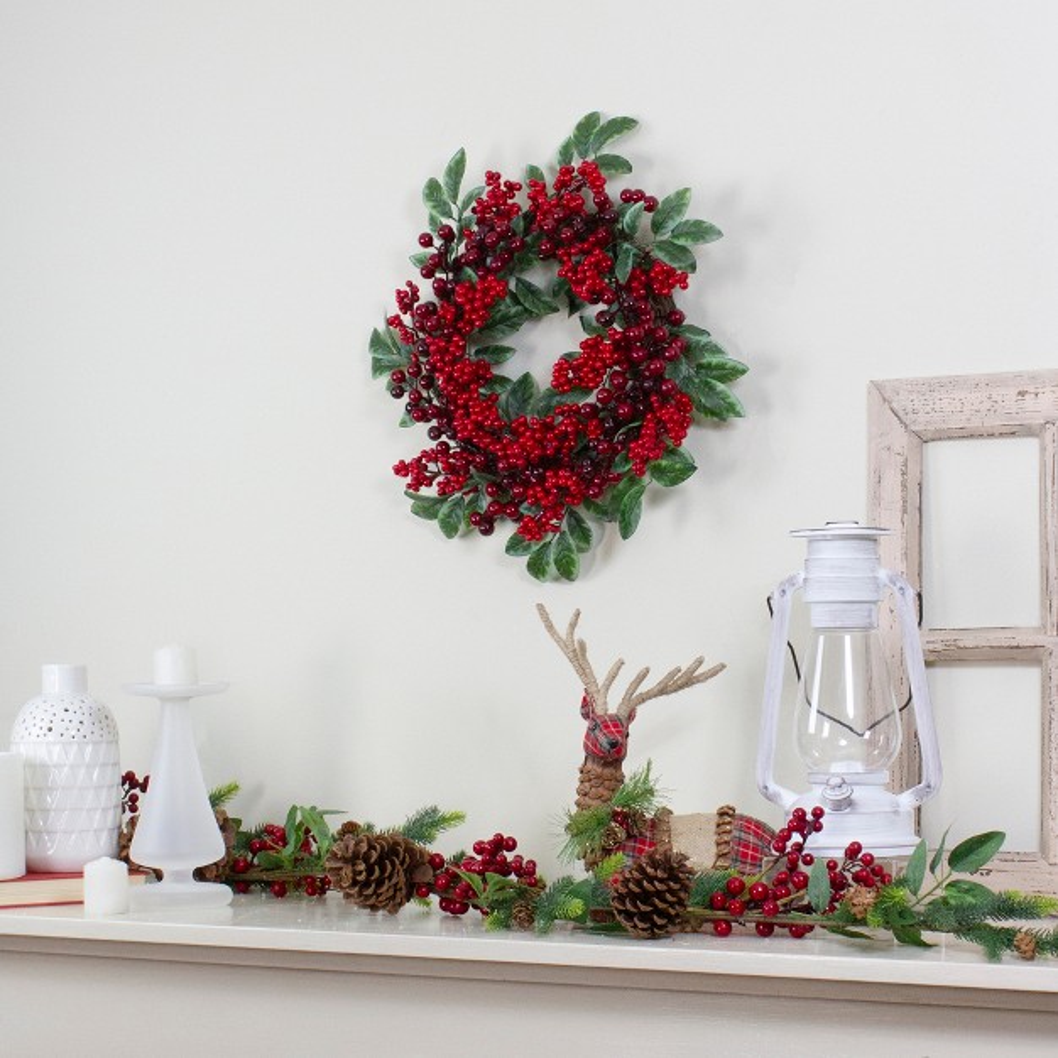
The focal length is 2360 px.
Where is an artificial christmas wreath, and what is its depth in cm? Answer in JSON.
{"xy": [587, 389], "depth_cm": 219.8}
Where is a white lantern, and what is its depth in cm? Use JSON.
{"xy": [849, 695], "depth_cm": 203.6}
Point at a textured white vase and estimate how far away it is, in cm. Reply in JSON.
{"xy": [68, 773], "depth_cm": 215.0}
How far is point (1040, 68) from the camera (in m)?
2.114
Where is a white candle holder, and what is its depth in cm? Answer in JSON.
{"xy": [176, 793], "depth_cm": 213.6}
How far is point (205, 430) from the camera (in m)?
2.423
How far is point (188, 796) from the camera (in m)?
2.138
